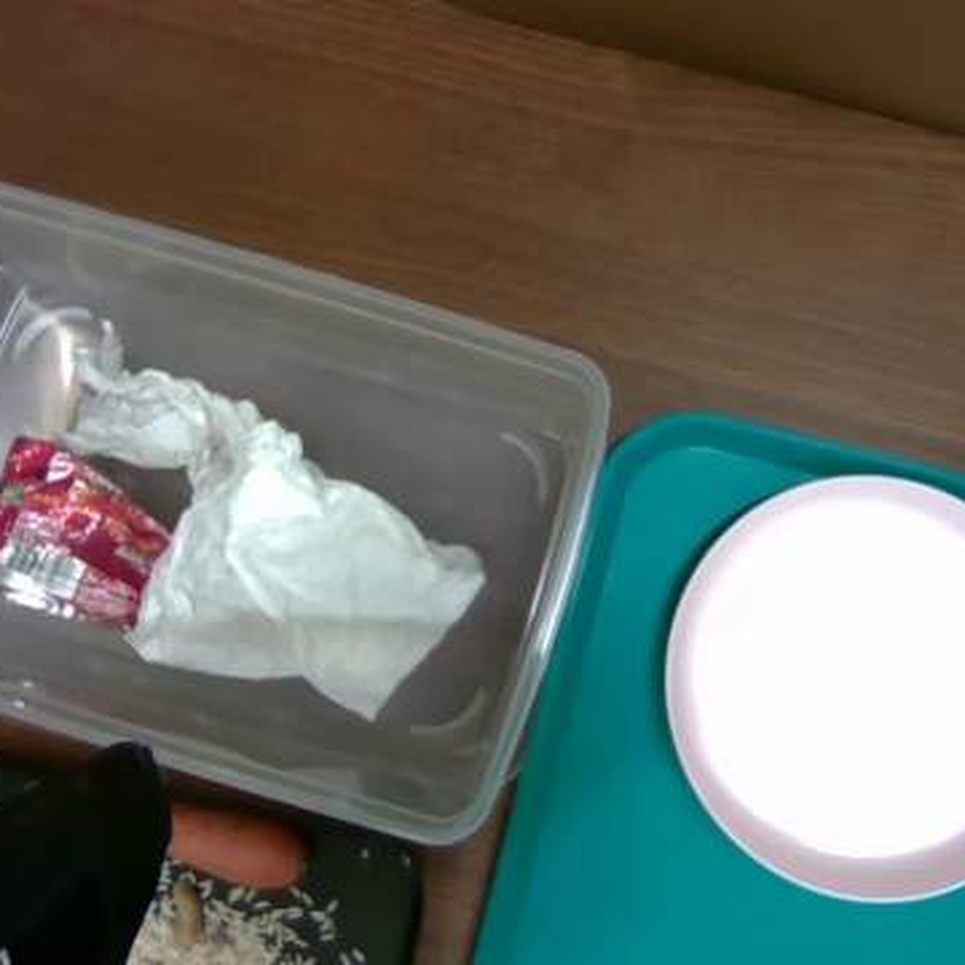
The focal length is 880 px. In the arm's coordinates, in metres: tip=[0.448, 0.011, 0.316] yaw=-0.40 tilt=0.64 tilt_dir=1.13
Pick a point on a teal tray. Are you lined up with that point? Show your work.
Teal tray: pixel (625, 885)
Spot straight below the gripper: (557, 681)
Error right in the image ~ 0.033 m
Error up in the image ~ -0.091 m
Image right, in the arm's axes = (cos(yaw), sin(yaw)) = (cos(-0.40), sin(-0.40)) = (0.921, -0.389)
Image up, in the arm's axes = (-sin(yaw), cos(yaw)) = (0.389, 0.921)
Move = error right * image right + error up * image up = 0.033 * (0.921, -0.389) + (-0.091) * (0.389, 0.921) = (-0.005, -0.097) m
New position = tip + move = (0.448, 0.011) + (-0.005, -0.097) = (0.443, -0.086) m
Length of the move = sqrt((-0.005)**2 + (-0.097)**2) = 0.097 m
Lined up (within 0.02 m)? 0.097 >= 0.02, so no
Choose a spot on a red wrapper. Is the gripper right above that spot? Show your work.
Red wrapper: pixel (79, 540)
Spot straight below the gripper: (557, 681)
Error right in the image ~ -0.212 m
Error up in the image ~ 0.059 m
Image right, in the arm's axes = (cos(yaw), sin(yaw)) = (cos(-0.40), sin(-0.40)) = (0.921, -0.389)
Image up, in the arm's axes = (-sin(yaw), cos(yaw)) = (0.389, 0.921)
Move = error right * image right + error up * image up = -0.212 * (0.921, -0.389) + 0.059 * (0.389, 0.921) = (-0.172, 0.137) m
New position = tip + move = (0.448, 0.011) + (-0.172, 0.137) = (0.276, 0.148) m
Length of the move = sqrt((-0.172)**2 + 0.137**2) = 0.220 m
Lined up (within 0.02 m)? 0.220 >= 0.02, so no
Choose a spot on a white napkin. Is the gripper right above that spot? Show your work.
White napkin: pixel (304, 588)
Spot straight below the gripper: (557, 681)
Error right in the image ~ -0.110 m
Error up in the image ~ 0.039 m
Image right, in the arm's axes = (cos(yaw), sin(yaw)) = (cos(-0.40), sin(-0.40)) = (0.921, -0.389)
Image up, in the arm's axes = (-sin(yaw), cos(yaw)) = (0.389, 0.921)
Move = error right * image right + error up * image up = -0.110 * (0.921, -0.389) + 0.039 * (0.389, 0.921) = (-0.086, 0.079) m
New position = tip + move = (0.448, 0.011) + (-0.086, 0.079) = (0.362, 0.090) m
Length of the move = sqrt((-0.086)**2 + 0.079**2) = 0.117 m
Lined up (within 0.02 m)? 0.117 >= 0.02, so no
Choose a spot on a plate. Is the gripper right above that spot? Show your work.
Plate: pixel (869, 658)
Spot straight below the gripper: (557, 681)
Error right in the image ~ 0.146 m
Error up in the image ~ 0.012 m
Image right, in the arm's axes = (cos(yaw), sin(yaw)) = (cos(-0.40), sin(-0.40)) = (0.921, -0.389)
Image up, in the arm's axes = (-sin(yaw), cos(yaw)) = (0.389, 0.921)
Move = error right * image right + error up * image up = 0.146 * (0.921, -0.389) + 0.012 * (0.389, 0.921) = (0.139, -0.046) m
New position = tip + move = (0.448, 0.011) + (0.139, -0.046) = (0.587, -0.035) m
Length of the move = sqrt(0.139**2 + (-0.046)**2) = 0.146 m
Lined up (within 0.02 m)? 0.146 >= 0.02, so no
